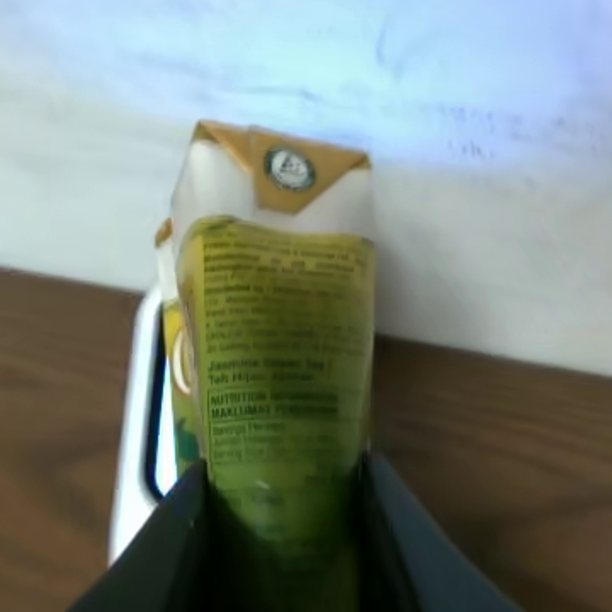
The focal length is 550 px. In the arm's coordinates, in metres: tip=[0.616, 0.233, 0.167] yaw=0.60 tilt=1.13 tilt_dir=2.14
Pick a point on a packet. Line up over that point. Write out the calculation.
Packet: at (291, 368)
Spot straight below the gripper: (275, 505)
Offset right in the image: about 0.000 m
Offset up in the image: about 0.011 m
Image right, in the arm's axes = (cos(yaw), sin(yaw)) = (cos(0.60), sin(0.60)) = (0.825, 0.565)
Image up, in the arm's axes = (-sin(yaw), cos(yaw)) = (-0.565, 0.825)
Move = offset right * image right + offset up * image up = 0.000 * (0.825, 0.565) + 0.011 * (-0.565, 0.825) = (-0.006, 0.009) m
New position = tip + move = (0.616, 0.233) + (-0.006, 0.009) = (0.610, 0.242) m
Distance to move = sqrt((-0.006)^2 + 0.009^2) = 0.011 m
Lined up before the move (within 0.02 m)? 0.011 < 0.02, so yes
